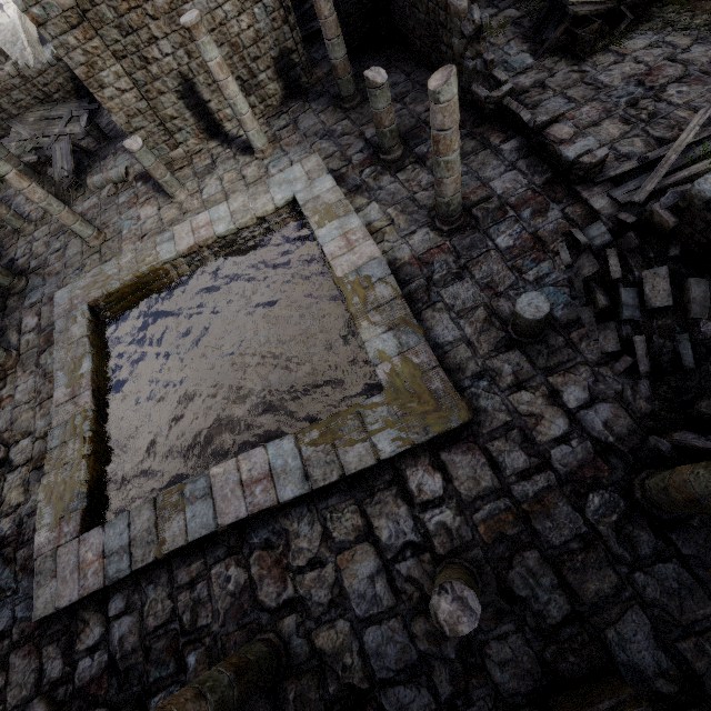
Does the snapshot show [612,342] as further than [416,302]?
No

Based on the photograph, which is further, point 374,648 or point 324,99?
point 324,99

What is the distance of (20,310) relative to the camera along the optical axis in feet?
41.4

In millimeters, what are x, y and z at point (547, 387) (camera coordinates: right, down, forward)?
(3632, 600, 6738)

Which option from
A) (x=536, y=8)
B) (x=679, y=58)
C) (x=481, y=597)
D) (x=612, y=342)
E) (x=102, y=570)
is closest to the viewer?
(x=481, y=597)

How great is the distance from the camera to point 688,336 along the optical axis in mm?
5930

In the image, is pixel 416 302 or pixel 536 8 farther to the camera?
pixel 536 8

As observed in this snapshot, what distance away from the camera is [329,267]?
9844mm

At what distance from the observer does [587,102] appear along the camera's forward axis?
371 inches

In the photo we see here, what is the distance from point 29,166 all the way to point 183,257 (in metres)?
13.8

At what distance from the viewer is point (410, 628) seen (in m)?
5.75

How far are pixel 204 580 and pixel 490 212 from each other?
10188mm

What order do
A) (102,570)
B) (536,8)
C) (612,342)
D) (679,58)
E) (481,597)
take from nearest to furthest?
(481,597)
(612,342)
(102,570)
(679,58)
(536,8)

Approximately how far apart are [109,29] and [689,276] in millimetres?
16502

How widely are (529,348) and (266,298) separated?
6834 mm

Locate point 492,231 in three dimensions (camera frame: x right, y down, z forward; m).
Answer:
(3.26, -2.95, 8.45)

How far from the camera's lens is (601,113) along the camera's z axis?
9.11 metres

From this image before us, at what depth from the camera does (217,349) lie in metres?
9.74

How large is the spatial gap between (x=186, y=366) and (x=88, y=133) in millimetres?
16000

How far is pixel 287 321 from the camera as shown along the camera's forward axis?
9.45 m

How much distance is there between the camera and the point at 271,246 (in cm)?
1090

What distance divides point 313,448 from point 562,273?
250 inches

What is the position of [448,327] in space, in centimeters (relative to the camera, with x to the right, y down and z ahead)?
(204, -62, 782)
